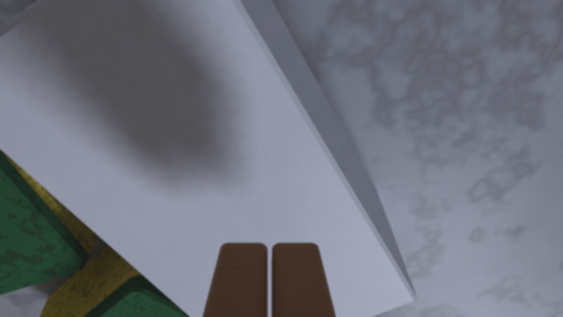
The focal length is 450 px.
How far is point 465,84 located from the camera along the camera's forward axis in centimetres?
13.7

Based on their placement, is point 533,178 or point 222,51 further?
point 533,178

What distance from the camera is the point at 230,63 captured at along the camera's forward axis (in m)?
0.077

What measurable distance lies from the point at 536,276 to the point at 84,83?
0.194 meters

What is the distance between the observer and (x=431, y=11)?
12.4 cm

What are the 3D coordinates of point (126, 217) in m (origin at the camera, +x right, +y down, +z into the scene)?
(-0.033, 0.013, 0.096)

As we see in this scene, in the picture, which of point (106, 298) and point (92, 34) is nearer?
point (92, 34)

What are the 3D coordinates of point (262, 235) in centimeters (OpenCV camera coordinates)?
(-0.4, 1.7, 10.1)

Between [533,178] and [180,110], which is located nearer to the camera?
[180,110]

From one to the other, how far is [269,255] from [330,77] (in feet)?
0.188

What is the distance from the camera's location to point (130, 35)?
0.241 ft

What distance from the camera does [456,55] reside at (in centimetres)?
13.1

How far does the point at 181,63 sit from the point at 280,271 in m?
0.039

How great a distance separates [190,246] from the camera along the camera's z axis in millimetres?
102

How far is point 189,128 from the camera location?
0.084 m

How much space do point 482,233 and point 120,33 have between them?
15.4 cm

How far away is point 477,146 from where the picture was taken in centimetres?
15.1
